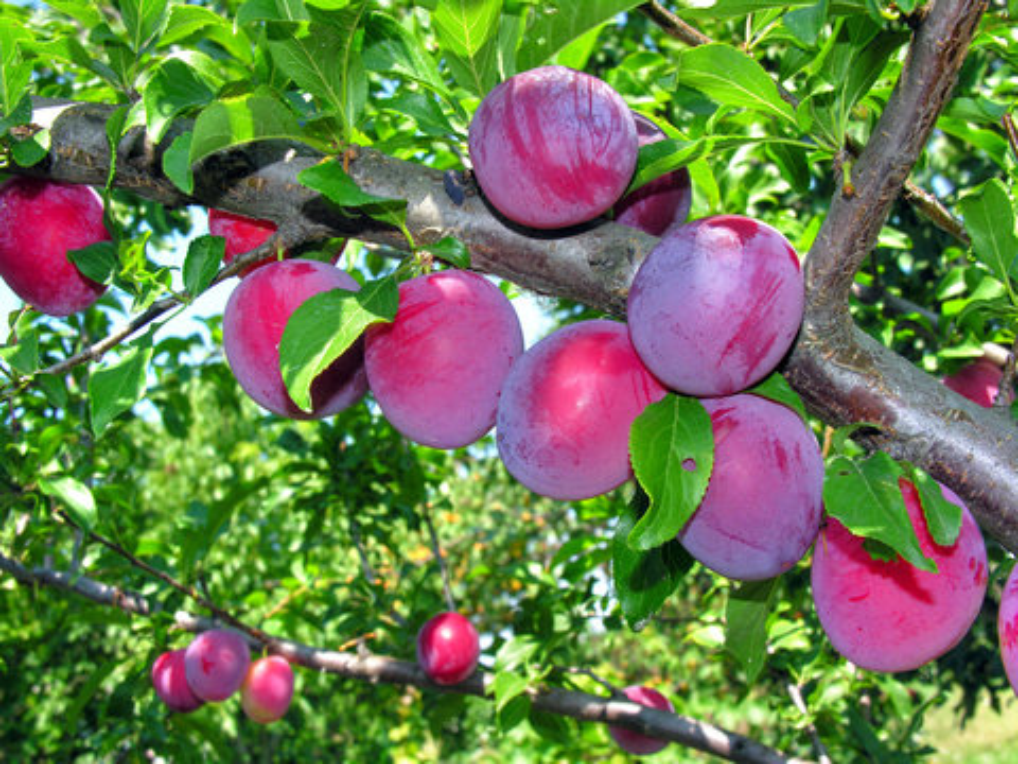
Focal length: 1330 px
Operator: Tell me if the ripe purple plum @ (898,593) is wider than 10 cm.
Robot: no
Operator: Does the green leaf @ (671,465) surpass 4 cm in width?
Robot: no
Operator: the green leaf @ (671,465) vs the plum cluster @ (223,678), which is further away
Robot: plum cluster
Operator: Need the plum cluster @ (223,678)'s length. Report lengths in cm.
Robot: 8.6
